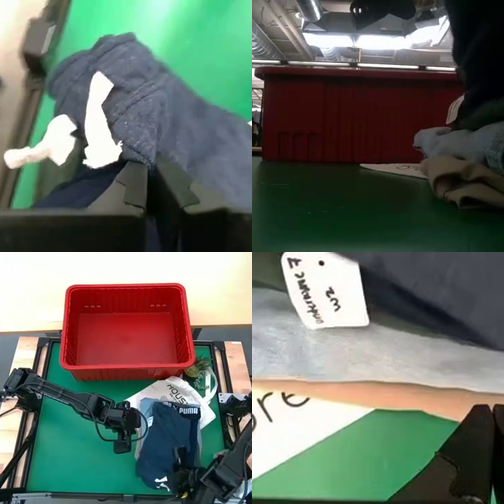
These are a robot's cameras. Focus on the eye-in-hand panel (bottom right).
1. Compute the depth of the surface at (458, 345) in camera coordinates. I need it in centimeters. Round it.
about 23 centimeters
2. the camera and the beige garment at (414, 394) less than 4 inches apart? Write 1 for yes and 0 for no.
0
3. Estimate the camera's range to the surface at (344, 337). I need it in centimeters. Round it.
about 24 centimeters
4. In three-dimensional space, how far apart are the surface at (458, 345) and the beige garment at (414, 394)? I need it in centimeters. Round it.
about 5 centimeters
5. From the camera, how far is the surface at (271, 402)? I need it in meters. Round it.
about 0.28 meters
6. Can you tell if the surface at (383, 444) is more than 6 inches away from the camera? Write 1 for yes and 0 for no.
1
